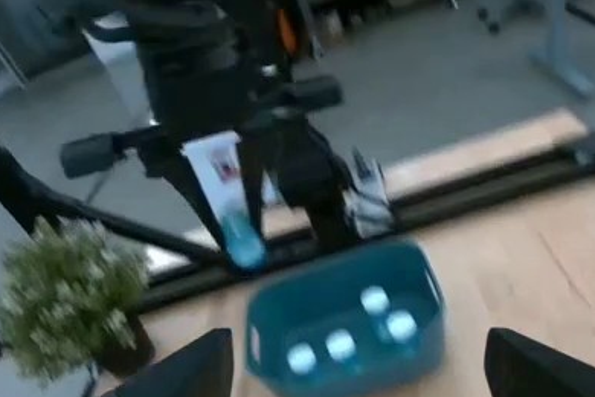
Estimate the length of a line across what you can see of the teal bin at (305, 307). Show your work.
Actual size ≈ 15.9 cm
Edge pixels: (323, 260), (364, 395)
Size in pixels = √((364 − 323)² + (395 − 260)²) = 141 px
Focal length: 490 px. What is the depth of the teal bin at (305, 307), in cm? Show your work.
Distance from the camera = focal length × actual size ÷ size in pixels = 490 × 15.9 ÷ 141 = 55.3 cm
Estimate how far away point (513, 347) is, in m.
0.09
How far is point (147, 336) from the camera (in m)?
0.66
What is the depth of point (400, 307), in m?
0.57
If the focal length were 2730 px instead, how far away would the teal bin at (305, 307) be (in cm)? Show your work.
Distance from the camera = focal length × actual size ÷ size in pixels = 2730 × 15.9 ÷ 141 = 307.9 cm
